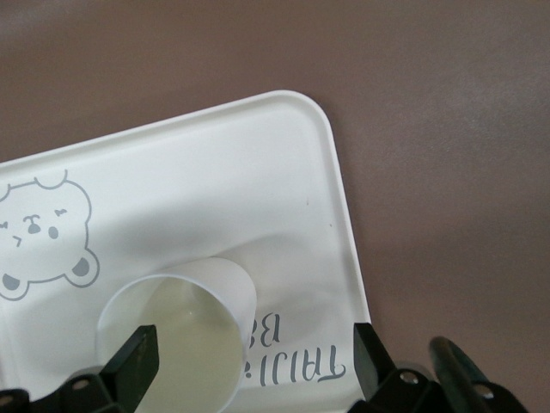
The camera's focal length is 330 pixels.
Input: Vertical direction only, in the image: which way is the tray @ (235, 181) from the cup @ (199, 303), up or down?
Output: up
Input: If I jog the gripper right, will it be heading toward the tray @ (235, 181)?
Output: No.
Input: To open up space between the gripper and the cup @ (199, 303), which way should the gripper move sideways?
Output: right
